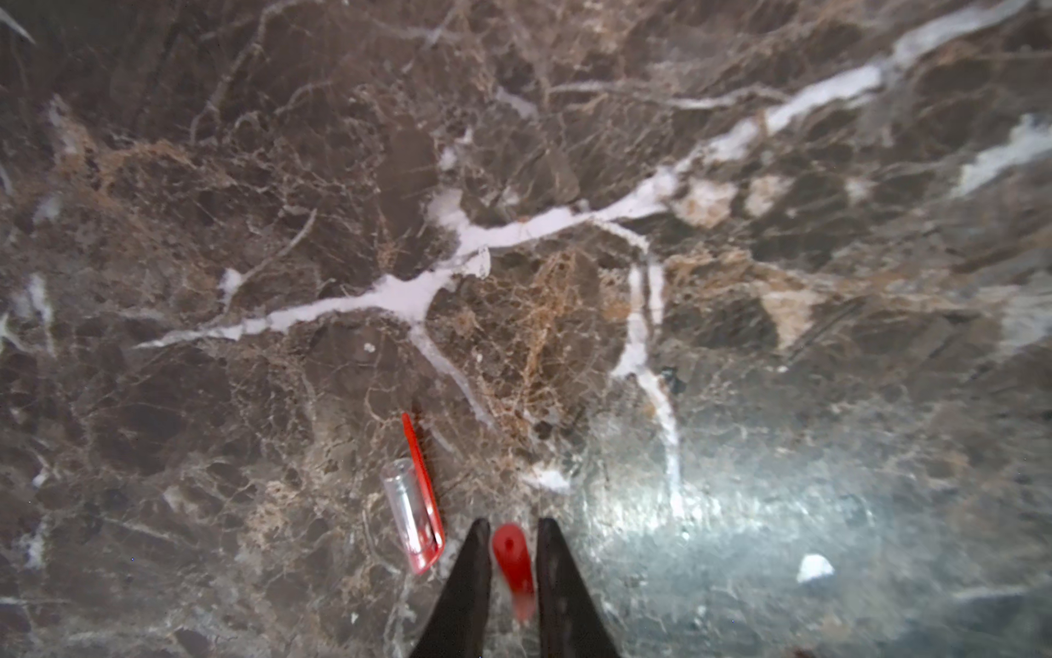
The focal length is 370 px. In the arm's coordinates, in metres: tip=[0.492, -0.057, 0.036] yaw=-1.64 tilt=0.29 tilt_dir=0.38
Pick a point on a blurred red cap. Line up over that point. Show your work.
Blurred red cap: pixel (512, 555)
Where the gripper would land: (523, 482)
Error right in the image ≈ -0.003 m
Error up in the image ≈ -0.025 m
Image right, in the arm's axes = (cos(yaw), sin(yaw)) = (cos(-1.64), sin(-1.64)) = (-0.069, -0.998)
Image up, in the arm's axes = (-sin(yaw), cos(yaw)) = (0.998, -0.069)
Move = error right × image right + error up × image up = -0.003 × (-0.069, -0.998) + (-0.025) × (0.998, -0.069) = (-0.025, 0.005) m
New position = tip + move = (0.492, -0.057) + (-0.025, 0.005) = (0.467, -0.052) m
Distance to move = √((-0.025)² + 0.005²) = 0.025 m
Lined up already (within 0.02 m)? 0.025 ≥ 0.02, so no
